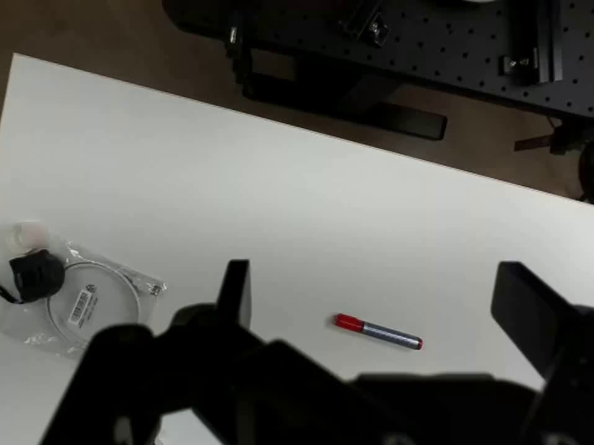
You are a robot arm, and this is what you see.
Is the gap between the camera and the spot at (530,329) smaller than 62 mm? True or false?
False
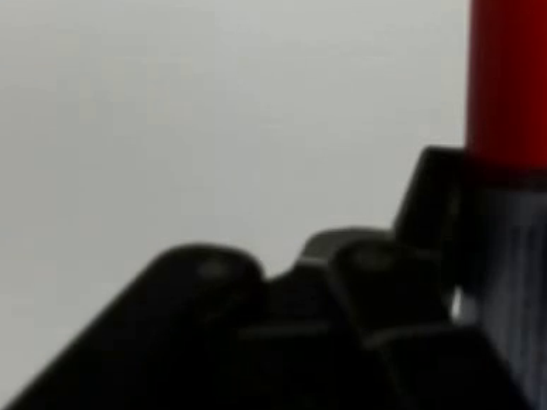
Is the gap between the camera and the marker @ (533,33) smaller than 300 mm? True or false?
True
